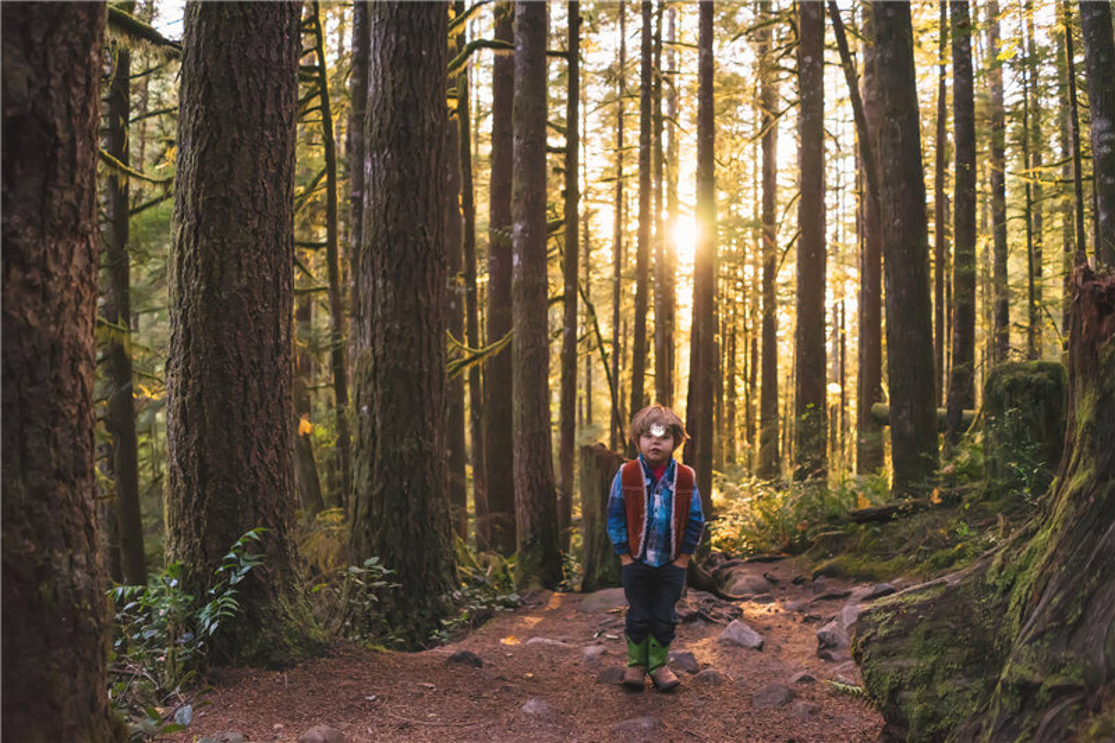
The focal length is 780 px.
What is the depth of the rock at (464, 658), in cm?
568.0
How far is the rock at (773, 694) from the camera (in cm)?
518.8
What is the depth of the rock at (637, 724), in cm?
469.1
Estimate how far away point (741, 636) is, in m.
7.023
